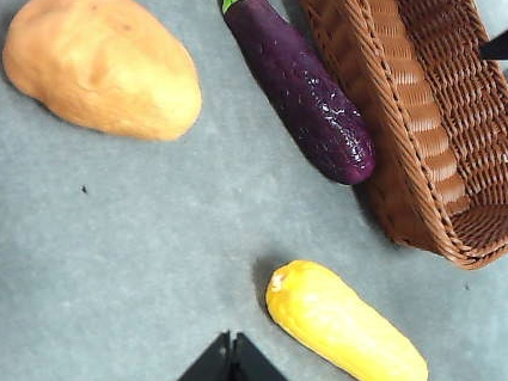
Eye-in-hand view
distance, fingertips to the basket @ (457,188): 40.5 centimetres
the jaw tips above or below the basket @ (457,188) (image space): Below
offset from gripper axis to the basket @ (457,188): 19.8 centimetres right, 5.1 centimetres down
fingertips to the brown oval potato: 15.8 centimetres
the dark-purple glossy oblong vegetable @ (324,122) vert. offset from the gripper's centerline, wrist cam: 2.2 centimetres up
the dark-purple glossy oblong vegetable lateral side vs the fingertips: Right
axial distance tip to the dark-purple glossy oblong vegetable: 24.0 centimetres
